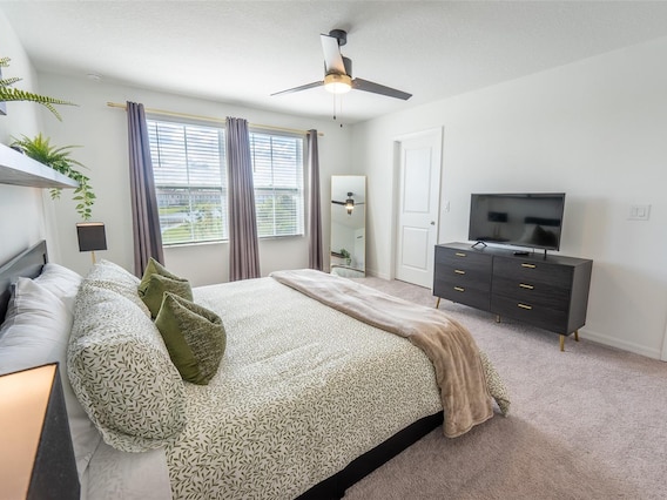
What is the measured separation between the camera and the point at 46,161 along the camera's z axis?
2.01 meters

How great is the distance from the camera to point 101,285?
1.70 metres

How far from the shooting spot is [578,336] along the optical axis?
289cm

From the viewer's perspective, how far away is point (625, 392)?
2074 millimetres

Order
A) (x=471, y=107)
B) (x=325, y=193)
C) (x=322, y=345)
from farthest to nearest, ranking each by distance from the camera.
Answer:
(x=325, y=193) > (x=471, y=107) > (x=322, y=345)

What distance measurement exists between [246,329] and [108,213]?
2.89m

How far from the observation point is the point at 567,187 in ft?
9.64

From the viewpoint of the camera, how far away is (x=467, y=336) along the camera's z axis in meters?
1.80

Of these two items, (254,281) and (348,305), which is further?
(254,281)

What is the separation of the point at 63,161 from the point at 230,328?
1.56 metres

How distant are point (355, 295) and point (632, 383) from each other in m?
2.09

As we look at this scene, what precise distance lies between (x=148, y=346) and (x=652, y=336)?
3.60 m

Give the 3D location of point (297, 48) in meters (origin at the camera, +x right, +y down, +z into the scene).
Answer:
(-0.29, -1.68, 2.65)

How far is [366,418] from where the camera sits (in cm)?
139

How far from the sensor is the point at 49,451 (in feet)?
1.73

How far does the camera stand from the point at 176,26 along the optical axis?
235cm

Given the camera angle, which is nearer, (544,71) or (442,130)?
(544,71)

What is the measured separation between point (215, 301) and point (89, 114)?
279 centimetres

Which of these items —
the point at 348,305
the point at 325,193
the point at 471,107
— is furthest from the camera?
the point at 325,193

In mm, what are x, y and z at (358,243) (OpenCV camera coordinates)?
(448, -111, 5407)

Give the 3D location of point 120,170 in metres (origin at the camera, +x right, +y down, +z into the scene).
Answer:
(-2.42, -0.90, 3.72)

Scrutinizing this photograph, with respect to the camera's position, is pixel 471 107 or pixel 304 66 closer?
pixel 304 66

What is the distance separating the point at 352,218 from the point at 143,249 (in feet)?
9.88
